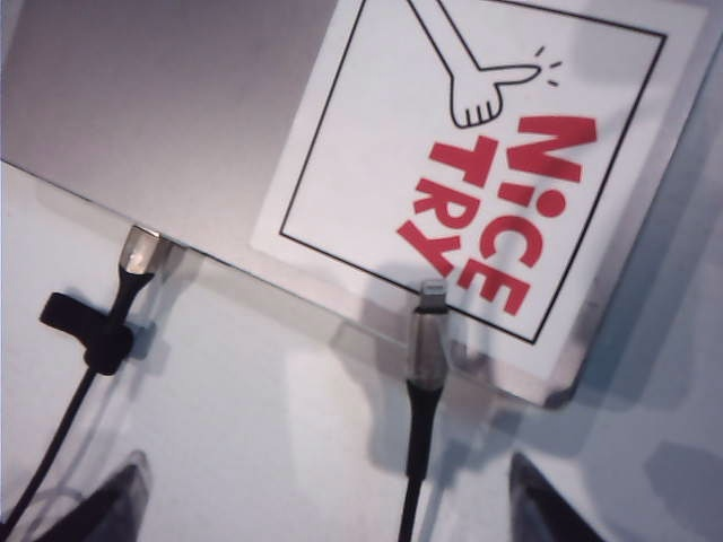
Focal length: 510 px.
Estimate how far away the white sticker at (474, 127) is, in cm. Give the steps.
Real size ≈ 9.0 cm
Endpoints: (319, 60), (629, 195)
Apparent size = √((629 - 319)² + (195 - 60)²) = 338 px
Depth = focal length · real size / apparent size = 510 · 9.0 / 338 = 13.6 cm
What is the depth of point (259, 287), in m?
0.17
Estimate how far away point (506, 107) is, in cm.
12.7
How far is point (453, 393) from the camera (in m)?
0.15
